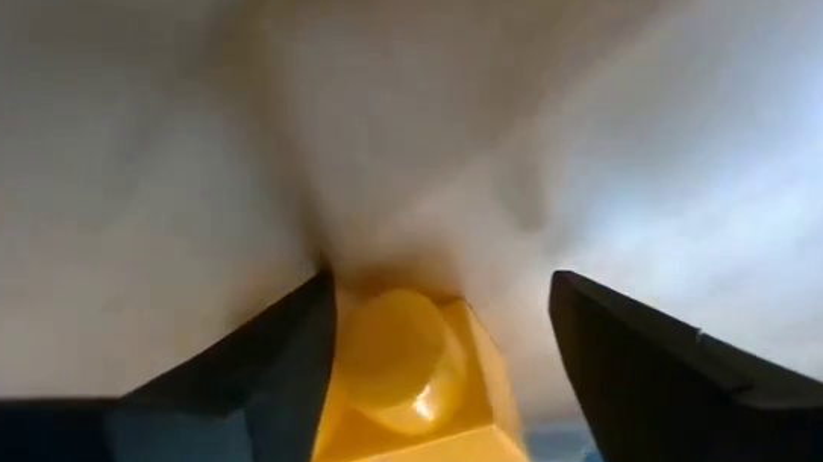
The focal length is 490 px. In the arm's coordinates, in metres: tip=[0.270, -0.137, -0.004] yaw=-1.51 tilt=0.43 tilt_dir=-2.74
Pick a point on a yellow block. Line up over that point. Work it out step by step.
Yellow block: at (408, 377)
Going straight down, the gripper lands at: (438, 302)
Offset right in the picture ≈ -0.010 m
Offset up in the picture ≈ 0.005 m, after correcting for the viewing angle (in raw pixels, the point is below the landing spot)
Picture right, in the arm's axes = (cos(yaw), sin(yaw)) = (cos(-1.51), sin(-1.51)) = (0.061, -0.998)
Picture up, in the arm's axes = (-sin(yaw), cos(yaw)) = (0.998, 0.061)
Move = offset right × picture right + offset up × picture up = -0.010 × (0.061, -0.998) + 0.005 × (0.998, 0.061) = (0.004, 0.010) m
New position = tip + move = (0.270, -0.137) + (0.004, 0.010) = (0.274, -0.127) m
Distance to move = √(0.004² + 0.010²) = 0.011 m
Already lined up (within 0.02 m)? 0.011 < 0.02, so yes
